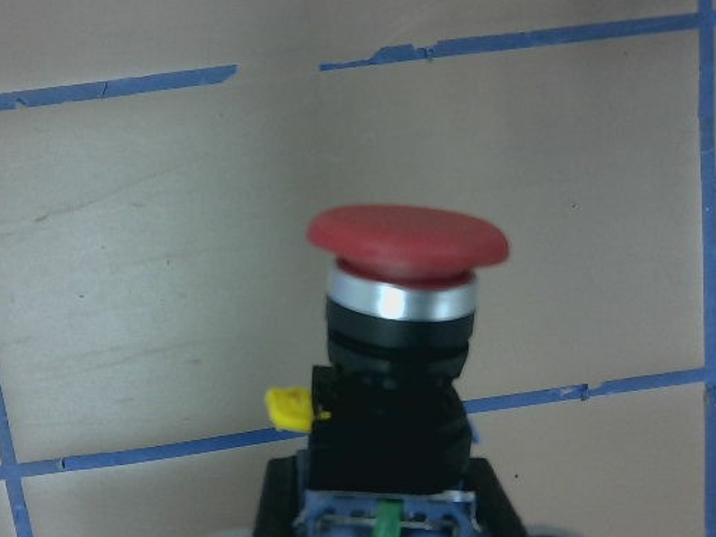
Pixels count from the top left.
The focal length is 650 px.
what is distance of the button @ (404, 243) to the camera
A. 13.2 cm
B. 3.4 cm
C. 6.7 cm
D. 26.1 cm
A
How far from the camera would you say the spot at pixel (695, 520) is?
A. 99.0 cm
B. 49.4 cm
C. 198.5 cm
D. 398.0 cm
B
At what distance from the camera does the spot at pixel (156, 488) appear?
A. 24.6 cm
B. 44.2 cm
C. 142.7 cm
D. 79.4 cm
B
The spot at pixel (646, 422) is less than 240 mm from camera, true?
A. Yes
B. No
B
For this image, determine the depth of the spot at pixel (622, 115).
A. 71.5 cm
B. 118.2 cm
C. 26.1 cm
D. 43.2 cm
D
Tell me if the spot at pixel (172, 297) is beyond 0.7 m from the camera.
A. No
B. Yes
A
